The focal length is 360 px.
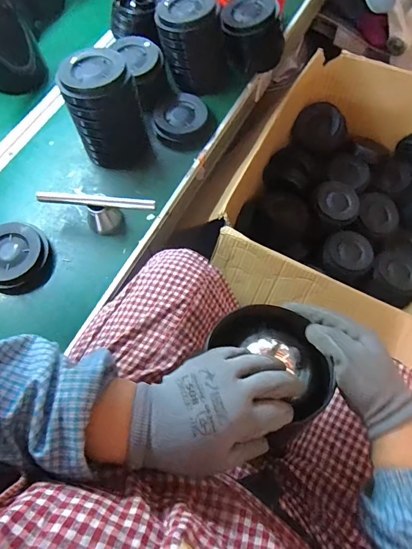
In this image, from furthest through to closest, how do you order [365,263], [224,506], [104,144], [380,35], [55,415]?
[380,35] → [365,263] → [104,144] → [224,506] → [55,415]

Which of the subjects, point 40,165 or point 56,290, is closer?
point 56,290

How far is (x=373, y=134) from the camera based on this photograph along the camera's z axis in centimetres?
105.5

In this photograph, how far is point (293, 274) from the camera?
2.161 feet

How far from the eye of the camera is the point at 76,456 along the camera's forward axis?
251mm

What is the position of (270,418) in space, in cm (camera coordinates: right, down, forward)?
(5.1, 11.5, 28.7)

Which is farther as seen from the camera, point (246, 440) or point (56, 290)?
point (56, 290)

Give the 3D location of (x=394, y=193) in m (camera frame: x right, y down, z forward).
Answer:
(0.539, -0.232, 1.033)

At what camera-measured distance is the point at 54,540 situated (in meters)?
0.211

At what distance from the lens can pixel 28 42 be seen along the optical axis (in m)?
0.769

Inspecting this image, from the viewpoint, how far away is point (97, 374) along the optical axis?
10.73 inches

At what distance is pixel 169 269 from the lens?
1.771 feet

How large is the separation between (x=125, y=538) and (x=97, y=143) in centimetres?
65.2

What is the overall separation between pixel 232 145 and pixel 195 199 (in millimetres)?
229

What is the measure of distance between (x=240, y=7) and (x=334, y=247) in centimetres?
56.4

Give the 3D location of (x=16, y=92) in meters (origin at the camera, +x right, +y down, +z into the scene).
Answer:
(-0.421, -0.404, 0.802)

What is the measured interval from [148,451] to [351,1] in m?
1.465

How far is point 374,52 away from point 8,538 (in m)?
1.515

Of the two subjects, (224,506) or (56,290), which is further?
(56,290)

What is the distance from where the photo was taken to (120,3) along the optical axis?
2.512 feet

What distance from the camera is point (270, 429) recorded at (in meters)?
0.288

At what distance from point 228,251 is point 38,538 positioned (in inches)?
21.40

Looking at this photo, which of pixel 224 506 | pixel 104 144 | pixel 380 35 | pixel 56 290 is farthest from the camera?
pixel 380 35
